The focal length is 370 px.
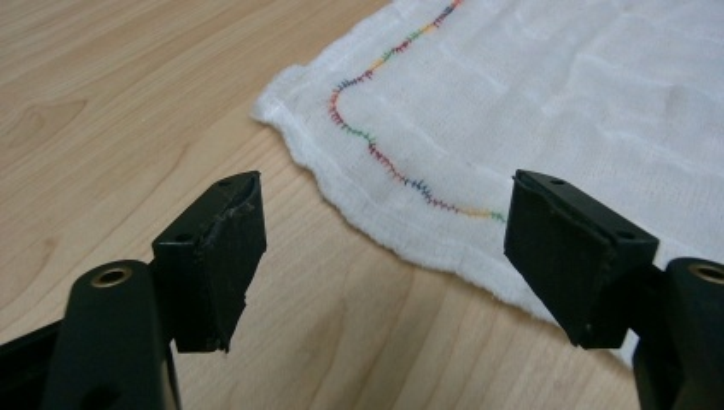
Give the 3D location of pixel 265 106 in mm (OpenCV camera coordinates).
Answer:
(-48, -49, 182)

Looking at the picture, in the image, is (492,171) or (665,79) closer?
(492,171)

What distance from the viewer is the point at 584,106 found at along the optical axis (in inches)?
7.13

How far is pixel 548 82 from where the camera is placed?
18.9 cm

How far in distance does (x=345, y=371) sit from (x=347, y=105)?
0.12 meters

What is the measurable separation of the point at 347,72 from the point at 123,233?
12.8 cm

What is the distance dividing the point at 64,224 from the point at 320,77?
13.2cm

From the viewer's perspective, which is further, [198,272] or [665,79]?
[665,79]

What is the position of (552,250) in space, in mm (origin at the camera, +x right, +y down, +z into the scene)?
(44, 10, 86)

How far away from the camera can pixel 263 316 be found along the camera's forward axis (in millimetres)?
133

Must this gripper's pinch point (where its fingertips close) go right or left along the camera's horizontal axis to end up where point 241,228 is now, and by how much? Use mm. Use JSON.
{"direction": "left", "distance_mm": 39}

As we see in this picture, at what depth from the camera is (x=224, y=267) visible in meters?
0.08

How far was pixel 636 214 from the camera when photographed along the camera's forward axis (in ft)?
0.50

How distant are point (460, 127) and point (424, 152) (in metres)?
0.02

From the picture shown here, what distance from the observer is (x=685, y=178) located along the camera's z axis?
0.16 metres

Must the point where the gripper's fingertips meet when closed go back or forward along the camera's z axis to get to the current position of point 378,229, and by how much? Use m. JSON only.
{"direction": "forward", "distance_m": 0.038}

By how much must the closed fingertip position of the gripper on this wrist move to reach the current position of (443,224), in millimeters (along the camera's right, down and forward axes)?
(23, 6, 40)

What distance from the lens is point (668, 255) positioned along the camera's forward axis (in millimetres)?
144

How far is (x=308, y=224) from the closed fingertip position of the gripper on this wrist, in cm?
5.1

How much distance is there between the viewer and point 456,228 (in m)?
0.15

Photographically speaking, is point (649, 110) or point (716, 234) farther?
point (649, 110)

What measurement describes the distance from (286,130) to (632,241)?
144 millimetres

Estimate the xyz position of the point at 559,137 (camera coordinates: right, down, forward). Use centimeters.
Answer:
(9.2, -3.2, 17.2)

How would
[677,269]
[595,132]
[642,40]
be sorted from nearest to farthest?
[677,269] < [595,132] < [642,40]

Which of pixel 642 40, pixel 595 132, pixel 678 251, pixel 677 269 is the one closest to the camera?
pixel 677 269

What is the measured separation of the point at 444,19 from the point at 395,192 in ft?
0.40

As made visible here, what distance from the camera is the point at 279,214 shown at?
0.504 ft
